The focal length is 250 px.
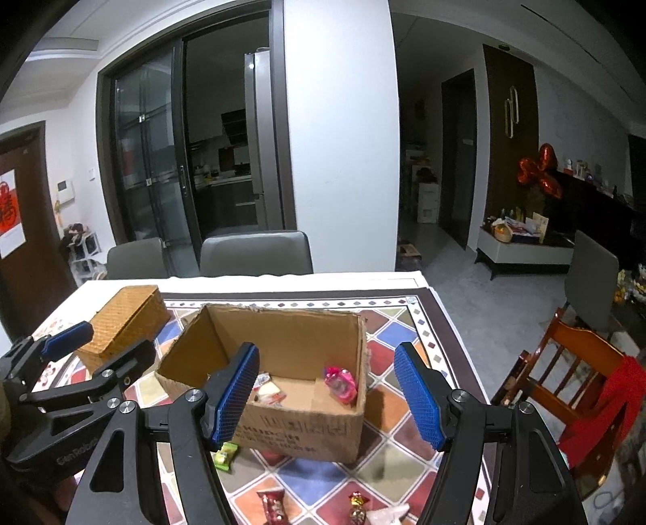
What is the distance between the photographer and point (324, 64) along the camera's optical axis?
3.118 feet

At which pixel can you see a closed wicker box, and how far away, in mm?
(124, 323), 383 mm

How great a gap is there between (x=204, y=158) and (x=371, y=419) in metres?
4.10

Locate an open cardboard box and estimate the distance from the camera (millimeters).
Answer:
(307, 431), 208 millimeters

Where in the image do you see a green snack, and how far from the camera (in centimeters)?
[225, 456], 25.4 centimeters

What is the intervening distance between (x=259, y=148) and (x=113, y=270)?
1.12 metres

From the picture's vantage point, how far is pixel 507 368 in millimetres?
1132

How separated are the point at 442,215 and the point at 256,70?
291.7cm

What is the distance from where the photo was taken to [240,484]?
0.23 metres

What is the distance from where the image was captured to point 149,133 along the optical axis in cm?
119.8

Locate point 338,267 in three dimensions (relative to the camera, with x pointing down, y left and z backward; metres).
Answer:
(-0.063, -0.076, -1.551)

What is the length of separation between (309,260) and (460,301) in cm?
149.0

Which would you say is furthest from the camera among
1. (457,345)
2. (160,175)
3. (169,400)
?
(160,175)

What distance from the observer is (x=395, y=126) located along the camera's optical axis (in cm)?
111.7

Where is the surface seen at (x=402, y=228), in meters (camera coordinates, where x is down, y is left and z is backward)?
(-0.655, -1.007, -3.159)

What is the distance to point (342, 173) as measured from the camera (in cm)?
126.8

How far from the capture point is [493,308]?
161.4 cm

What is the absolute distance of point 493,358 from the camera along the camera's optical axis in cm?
121.1

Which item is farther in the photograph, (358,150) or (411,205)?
(411,205)

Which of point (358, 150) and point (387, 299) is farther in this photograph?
point (358, 150)
